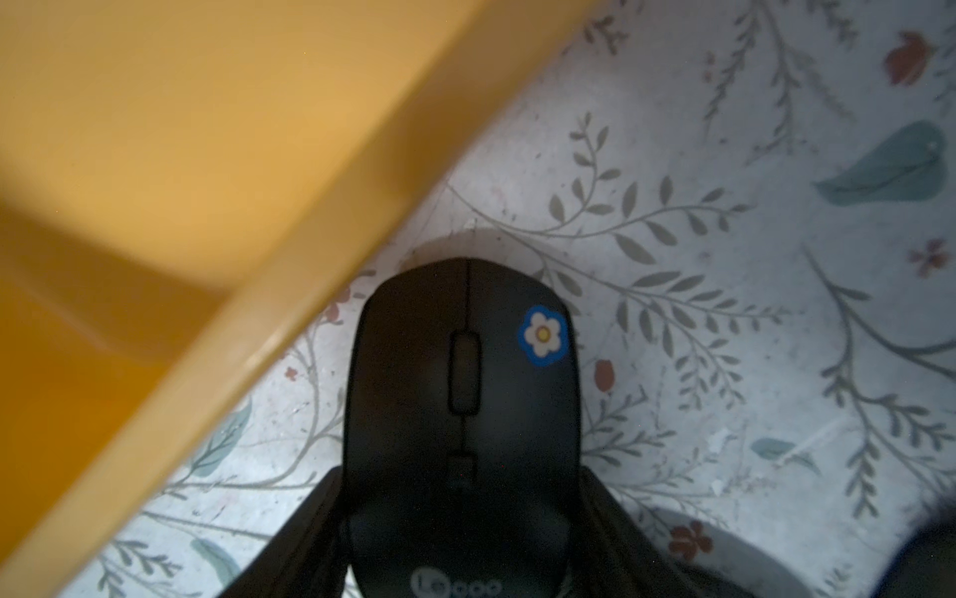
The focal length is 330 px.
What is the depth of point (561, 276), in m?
0.092
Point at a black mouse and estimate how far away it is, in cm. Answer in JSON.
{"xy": [463, 439], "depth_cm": 7.3}
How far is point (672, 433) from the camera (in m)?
0.100
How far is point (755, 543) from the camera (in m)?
0.106
